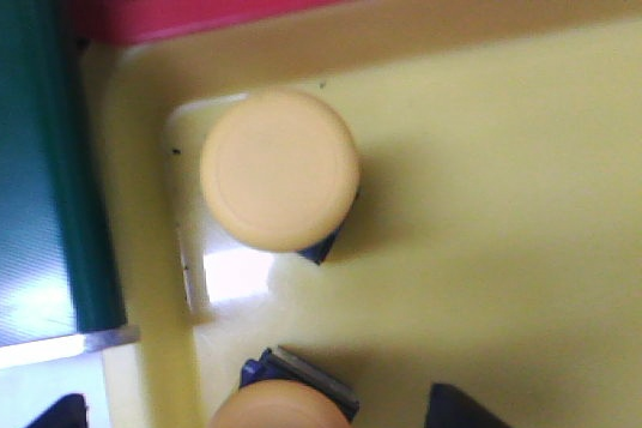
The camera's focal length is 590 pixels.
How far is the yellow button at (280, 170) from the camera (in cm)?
14.4
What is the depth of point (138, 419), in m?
0.195
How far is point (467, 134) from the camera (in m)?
0.213
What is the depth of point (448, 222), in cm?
21.3
